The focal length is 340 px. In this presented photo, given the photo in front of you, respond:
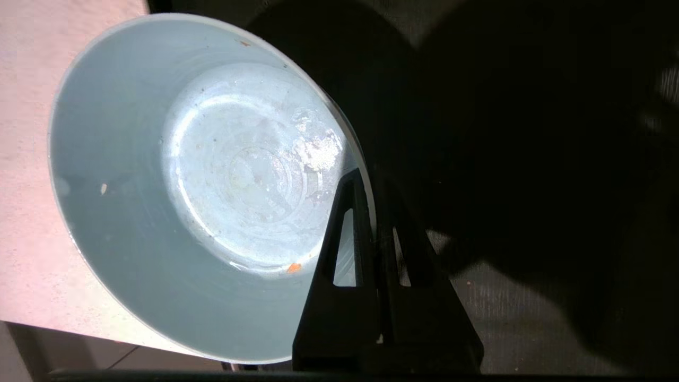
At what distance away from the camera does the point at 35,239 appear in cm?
34.1

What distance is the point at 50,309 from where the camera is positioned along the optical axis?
371 millimetres

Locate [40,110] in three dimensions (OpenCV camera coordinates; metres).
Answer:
(-0.247, -0.069, 0.280)

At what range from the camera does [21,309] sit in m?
0.40

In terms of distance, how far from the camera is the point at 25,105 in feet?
0.94

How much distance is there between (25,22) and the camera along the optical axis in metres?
0.26

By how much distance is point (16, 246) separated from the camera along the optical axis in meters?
0.36

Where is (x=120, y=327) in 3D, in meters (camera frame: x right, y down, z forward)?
(-0.208, 0.126, 0.321)

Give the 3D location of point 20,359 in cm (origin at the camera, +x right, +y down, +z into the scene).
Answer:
(-50.3, 26.2, 53.8)

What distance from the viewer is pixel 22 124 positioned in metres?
0.29

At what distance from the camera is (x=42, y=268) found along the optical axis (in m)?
0.35

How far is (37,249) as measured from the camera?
13.56 inches
